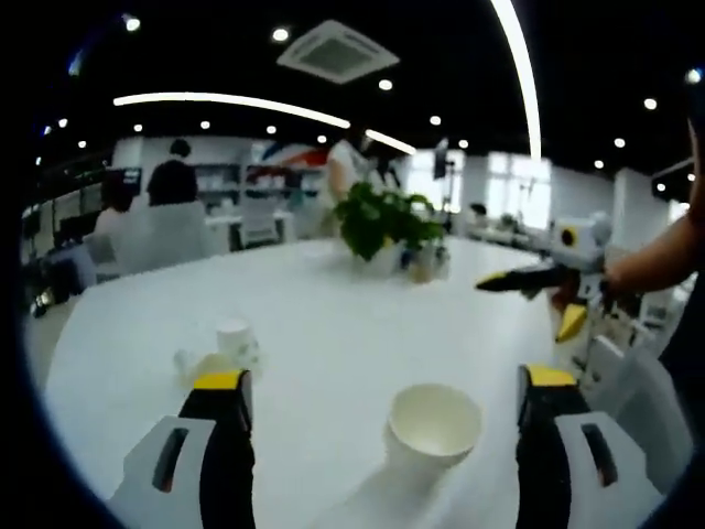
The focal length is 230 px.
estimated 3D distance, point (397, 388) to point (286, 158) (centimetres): 597.6
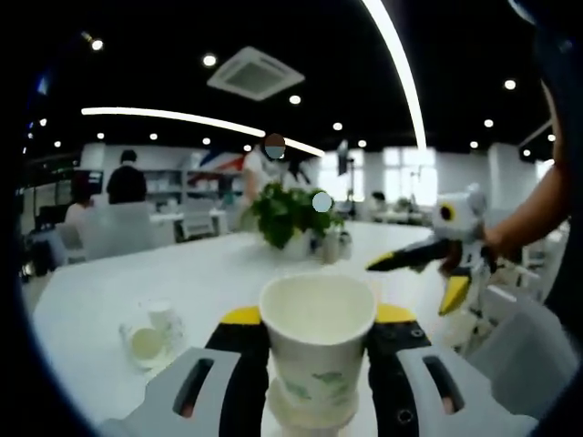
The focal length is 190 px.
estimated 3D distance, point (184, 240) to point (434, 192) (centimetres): 566.5
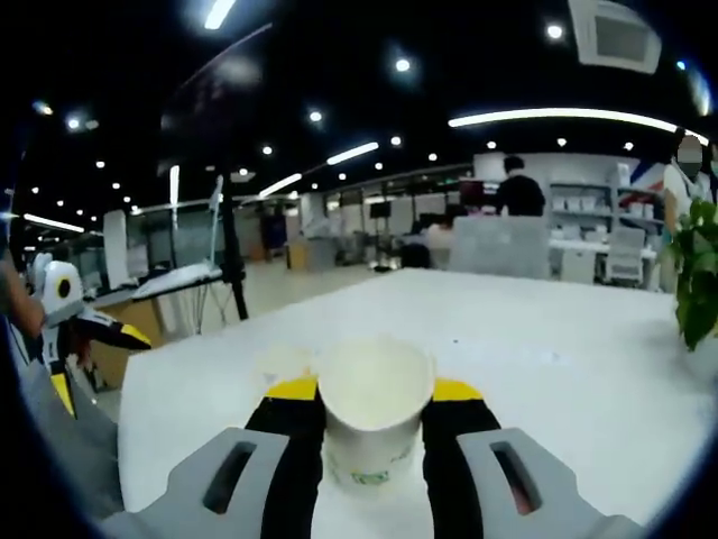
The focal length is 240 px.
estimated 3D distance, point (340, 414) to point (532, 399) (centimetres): 30.2
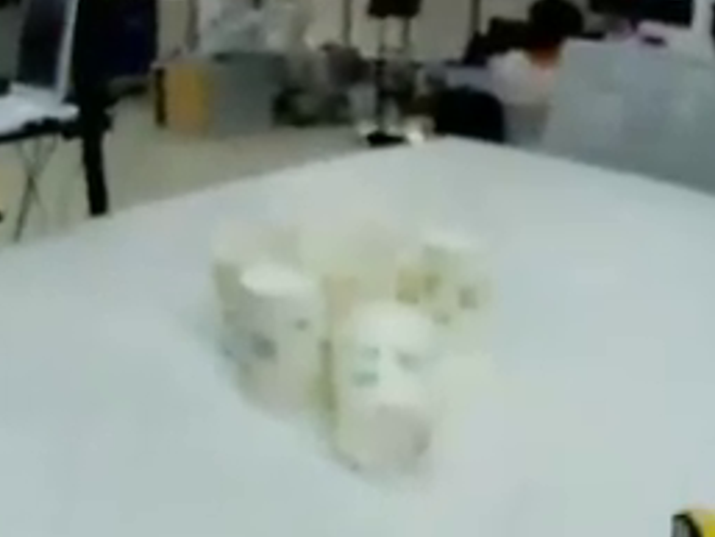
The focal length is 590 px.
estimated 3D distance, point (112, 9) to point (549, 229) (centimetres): 527.8
